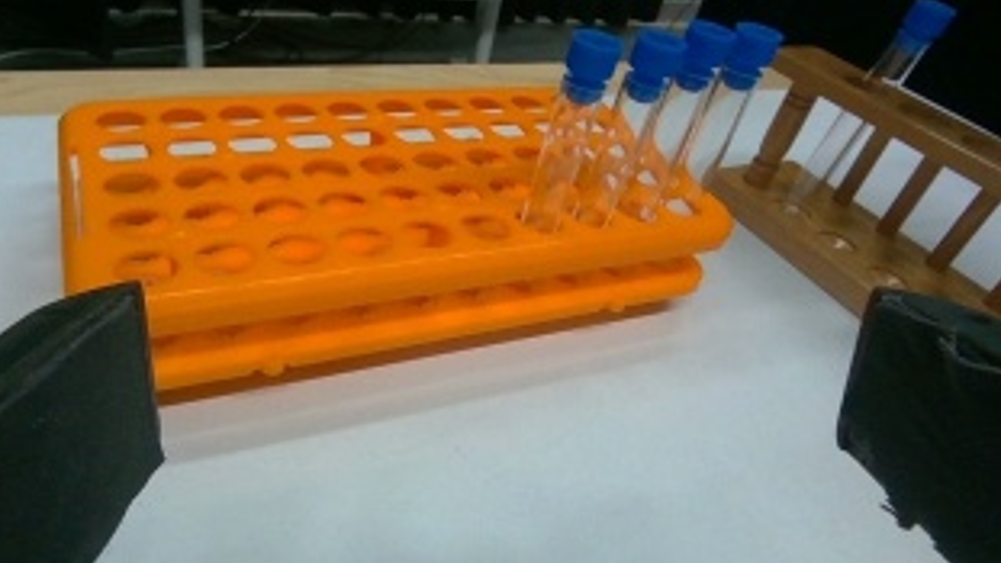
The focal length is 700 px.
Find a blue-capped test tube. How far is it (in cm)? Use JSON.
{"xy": [654, 53], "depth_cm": 22.0}
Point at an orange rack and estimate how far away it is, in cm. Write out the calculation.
Location: (304, 213)
Edges: (66, 248), (728, 217)
Size in the image = √((728 − 66)² + (248 − 217)²) = 663 px
True size ≈ 24.0 cm
Distance from the camera = focal length × true size / size in the image = 700 × 24.0 / 663 = 25.3 cm
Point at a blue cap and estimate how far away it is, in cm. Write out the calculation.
Location: (593, 49)
Edges: (578, 102), (601, 32)
Size in the image = √((601 − 578)² + (102 − 32)²) = 74 px
True size ≈ 2.3 cm
Distance from the camera = focal length × true size / size in the image = 700 × 2.3 / 74 = 21.8 cm
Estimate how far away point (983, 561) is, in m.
0.068
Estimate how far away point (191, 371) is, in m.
0.215
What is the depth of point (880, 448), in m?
0.080
